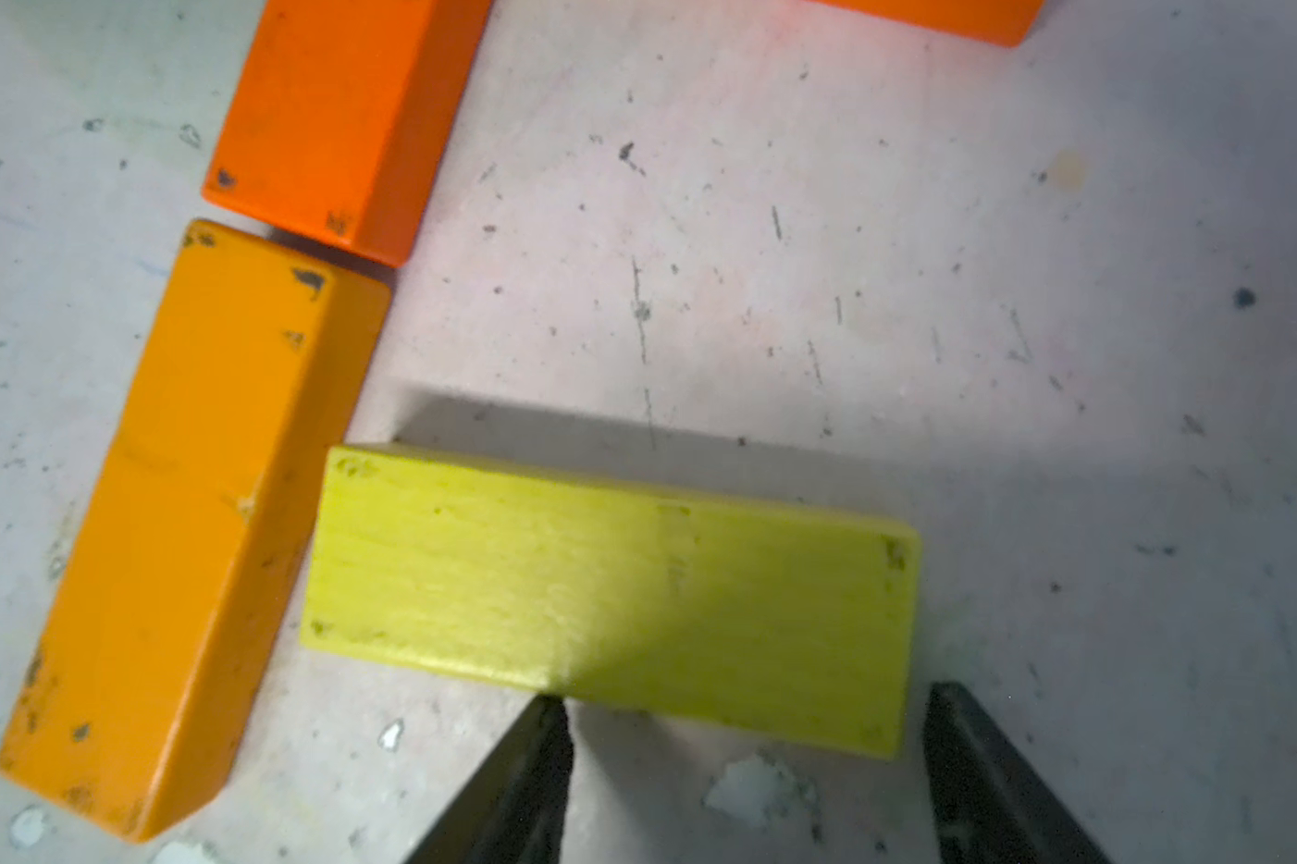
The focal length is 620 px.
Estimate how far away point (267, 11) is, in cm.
10.3
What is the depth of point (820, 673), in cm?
8.4
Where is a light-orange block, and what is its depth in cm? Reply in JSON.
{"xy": [337, 128], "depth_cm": 9.9}
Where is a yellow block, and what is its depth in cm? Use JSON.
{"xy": [725, 610], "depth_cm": 8.7}
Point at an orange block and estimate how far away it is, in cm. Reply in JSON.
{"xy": [145, 668], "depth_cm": 9.7}
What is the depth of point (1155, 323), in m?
0.097
